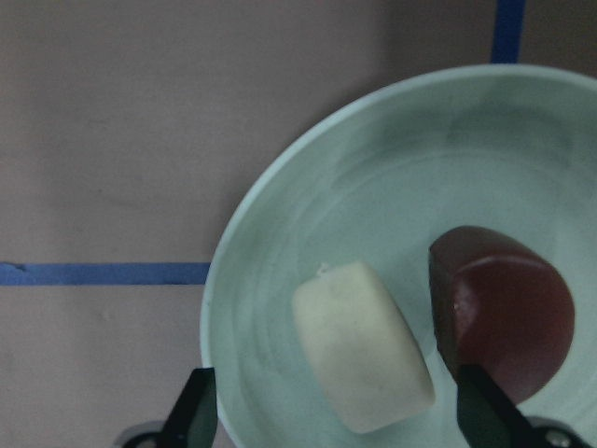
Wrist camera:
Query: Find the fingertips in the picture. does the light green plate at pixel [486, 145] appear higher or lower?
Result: higher
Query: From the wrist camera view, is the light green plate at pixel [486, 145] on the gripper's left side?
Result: no
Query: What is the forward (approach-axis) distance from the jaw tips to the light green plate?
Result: 0.8 centimeters
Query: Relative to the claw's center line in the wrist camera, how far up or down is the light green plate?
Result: up: 8.7 centimeters
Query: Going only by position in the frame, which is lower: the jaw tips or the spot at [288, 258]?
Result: the jaw tips
